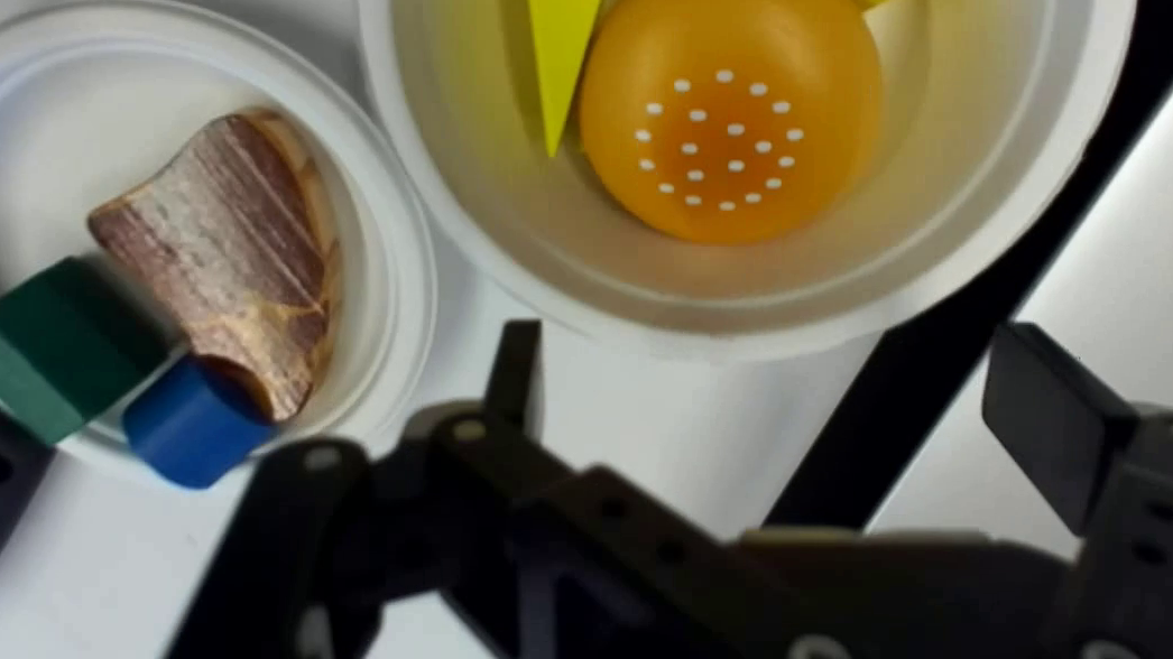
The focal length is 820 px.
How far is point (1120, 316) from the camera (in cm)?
22.8
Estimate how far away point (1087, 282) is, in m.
0.225
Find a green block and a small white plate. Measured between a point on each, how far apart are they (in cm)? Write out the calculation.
Green block: pixel (61, 346), depth ~ 22.2 cm
Small white plate: pixel (71, 100), depth ~ 22.4 cm
Difference across the image ~ 6.7 cm
Depth difference = 22.4 - 22.2 = 0.2 cm
Straight-line distance = sqrt(difference across the image**2 + depth difference**2) = sqrt(6.7**2 + 0.2**2) = 6.7 cm
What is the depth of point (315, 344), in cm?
23.8
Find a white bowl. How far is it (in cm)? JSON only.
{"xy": [1003, 40], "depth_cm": 19.5}
